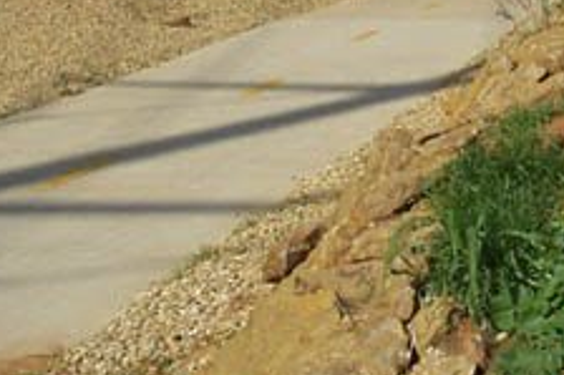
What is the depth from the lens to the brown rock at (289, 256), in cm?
544.1
